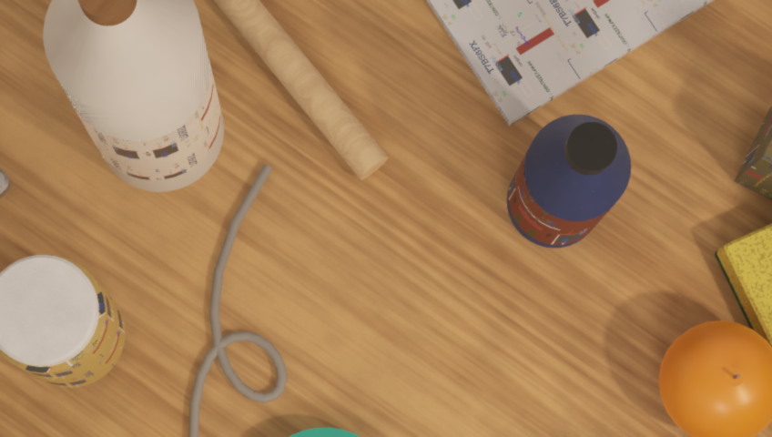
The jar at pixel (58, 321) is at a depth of 102 cm.
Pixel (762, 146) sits 114 cm from the camera.
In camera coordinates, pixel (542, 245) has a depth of 118 cm.
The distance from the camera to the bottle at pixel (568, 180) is 104 cm.
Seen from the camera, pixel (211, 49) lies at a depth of 120 cm.
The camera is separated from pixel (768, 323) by 114 cm.
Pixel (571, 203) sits 105 cm from the camera.
